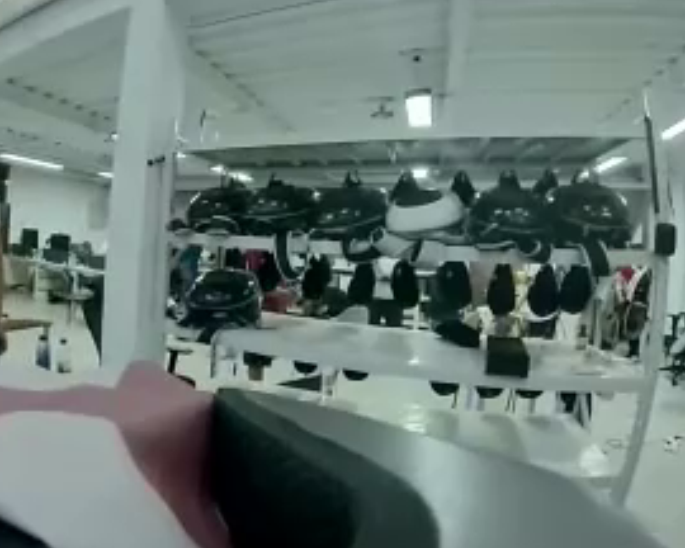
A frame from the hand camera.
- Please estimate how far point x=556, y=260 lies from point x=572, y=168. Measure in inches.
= 33.5
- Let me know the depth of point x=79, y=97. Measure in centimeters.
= 313.3
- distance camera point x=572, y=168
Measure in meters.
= 1.848
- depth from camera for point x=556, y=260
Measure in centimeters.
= 127.4
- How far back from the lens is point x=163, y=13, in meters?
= 1.436
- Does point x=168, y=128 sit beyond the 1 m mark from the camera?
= Yes
